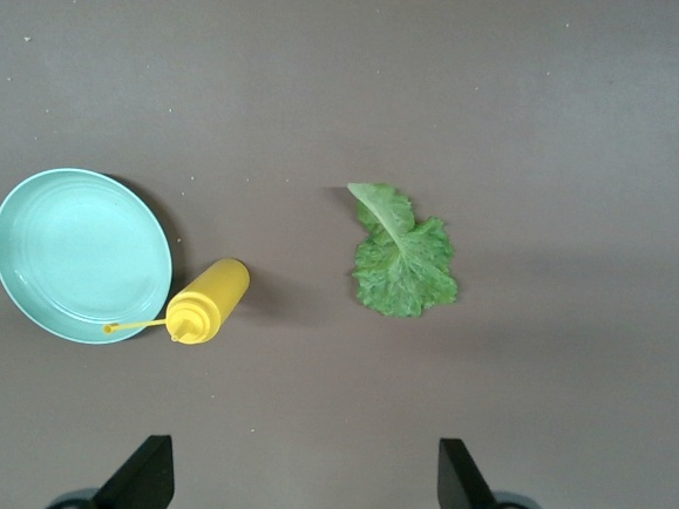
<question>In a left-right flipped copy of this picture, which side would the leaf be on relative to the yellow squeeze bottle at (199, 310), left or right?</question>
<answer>left</answer>
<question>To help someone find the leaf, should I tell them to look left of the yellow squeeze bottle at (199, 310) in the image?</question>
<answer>no</answer>
